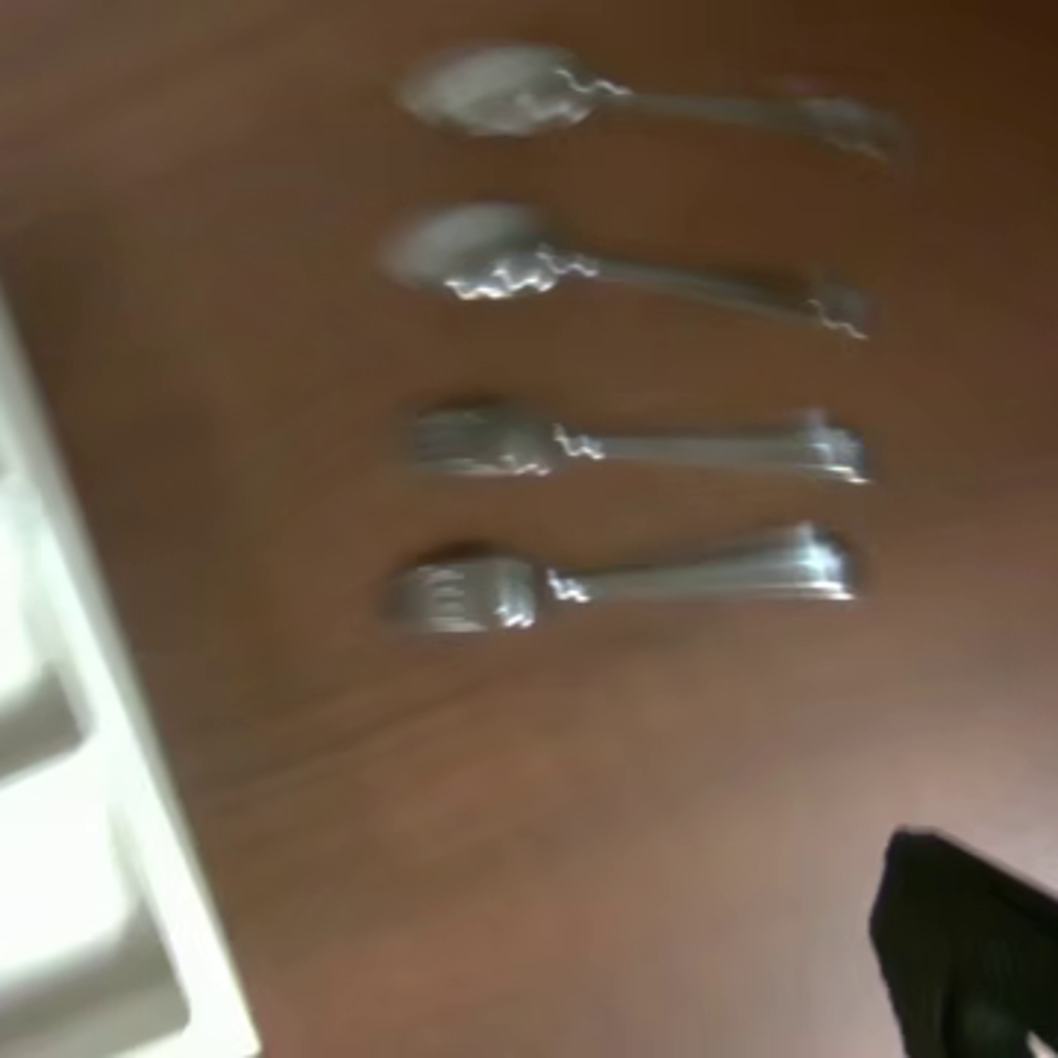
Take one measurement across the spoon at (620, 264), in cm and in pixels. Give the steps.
Real span ~ 18.9 cm
Edges: (390, 241), (849, 287)
Span in the image = sqrt((849 - 390)**2 + (287 - 241)**2) = 461 px
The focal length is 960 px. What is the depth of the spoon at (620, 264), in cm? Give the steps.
Depth = focal length * real span / span in the image = 960 * 18.9 / 461 = 39.4 cm
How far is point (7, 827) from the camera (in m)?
0.38
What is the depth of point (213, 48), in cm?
42.4
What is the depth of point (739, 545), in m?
0.37
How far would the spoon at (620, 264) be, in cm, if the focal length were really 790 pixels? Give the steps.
Depth = focal length * real span / span in the image = 790 * 18.9 / 461 = 32.4 cm
